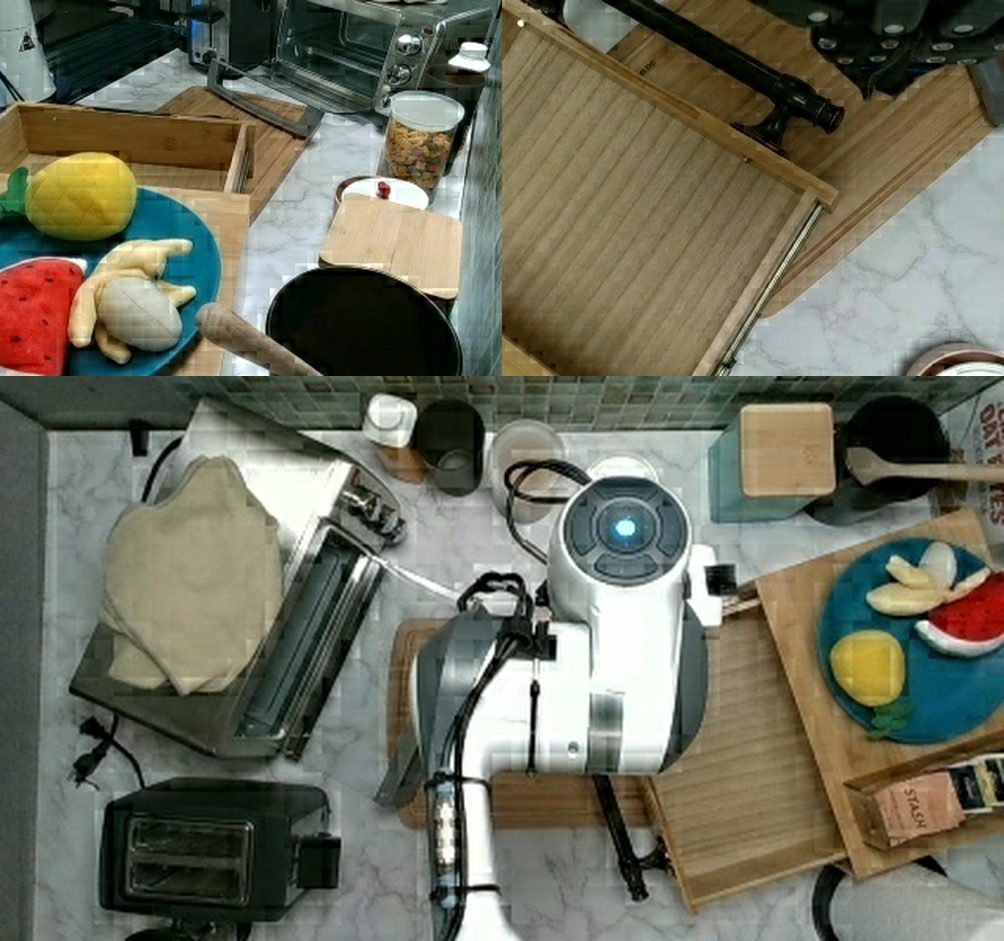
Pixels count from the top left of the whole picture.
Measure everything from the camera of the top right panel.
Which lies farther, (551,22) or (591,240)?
(591,240)

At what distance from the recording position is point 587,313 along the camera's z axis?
1.452ft

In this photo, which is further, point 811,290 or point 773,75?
point 811,290

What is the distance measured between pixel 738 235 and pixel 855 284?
0.369 feet

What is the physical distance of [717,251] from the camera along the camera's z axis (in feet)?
1.398

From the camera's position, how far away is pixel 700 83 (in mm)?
453

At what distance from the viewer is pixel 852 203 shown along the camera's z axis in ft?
1.374

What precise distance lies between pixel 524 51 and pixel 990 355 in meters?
0.481

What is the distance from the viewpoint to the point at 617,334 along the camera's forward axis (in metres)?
0.435

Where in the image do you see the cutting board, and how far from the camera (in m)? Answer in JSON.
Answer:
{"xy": [914, 134], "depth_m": 0.415}

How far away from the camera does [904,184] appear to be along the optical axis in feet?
1.357

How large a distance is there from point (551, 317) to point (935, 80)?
401 mm

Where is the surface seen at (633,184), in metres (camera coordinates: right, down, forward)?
(-0.108, -0.004, 0.447)

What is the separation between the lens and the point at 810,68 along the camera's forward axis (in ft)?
1.432

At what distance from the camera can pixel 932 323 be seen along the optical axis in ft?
1.346

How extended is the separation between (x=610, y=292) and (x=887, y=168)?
0.877ft

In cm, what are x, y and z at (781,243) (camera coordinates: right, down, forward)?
(2.0, 3.9, 33.8)

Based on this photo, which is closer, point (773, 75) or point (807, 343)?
point (773, 75)
